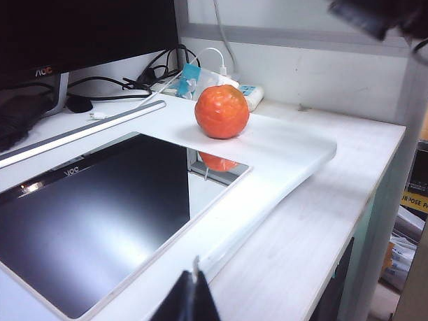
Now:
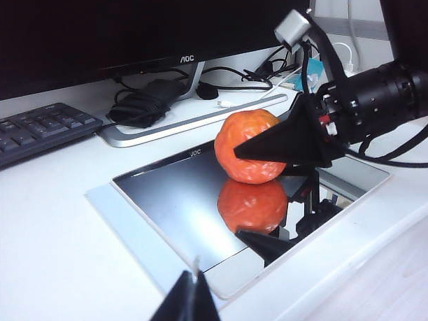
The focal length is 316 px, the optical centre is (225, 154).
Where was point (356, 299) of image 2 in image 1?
[227, 289]
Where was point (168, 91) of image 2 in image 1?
[30, 107]
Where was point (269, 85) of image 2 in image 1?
[149, 92]
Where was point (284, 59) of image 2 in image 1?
[166, 65]
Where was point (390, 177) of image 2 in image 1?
[250, 169]
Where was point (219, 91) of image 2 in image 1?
[94, 102]
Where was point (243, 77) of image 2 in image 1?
[122, 86]
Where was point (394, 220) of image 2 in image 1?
[253, 208]
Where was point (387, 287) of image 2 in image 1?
[254, 270]
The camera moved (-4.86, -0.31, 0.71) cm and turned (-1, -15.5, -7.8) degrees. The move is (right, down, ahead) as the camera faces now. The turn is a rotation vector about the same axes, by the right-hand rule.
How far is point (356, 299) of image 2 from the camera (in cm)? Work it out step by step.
Same point in image 1: (227, 289)
Lens distortion: small
With the camera's turn undone = (227, 289) rotated by (1, 15.5, 7.8) degrees = (295, 292)
Shift in x = 295 - 356 = -61 px
Pixels from centre = 295 - 225 = 70 px
Depth = (focal length * move right - pixels from centre * move ahead) / shift = (316 * (-4.86) - 70 * 0.71) / (-61) = (-1535.76 - 49.7) / (-61) = -1585.46 / (-61) = 26.0 cm
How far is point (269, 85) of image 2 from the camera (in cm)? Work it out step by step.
Same point in image 1: (149, 92)
Lens distortion: small
With the camera's turn undone = (149, 92) rotated by (1, 15.5, 7.8) degrees = (245, 84)
Shift in x = 245 - 269 = -24 px
Pixels from centre = 245 - 225 = 20 px
Depth = (focal length * move right - pixels from centre * move ahead) / shift = (316 * (-4.86) - 20 * 0.71) / (-24) = (-1535.76 - 14.2) / (-24) = -1549.96 / (-24) = 64.6 cm
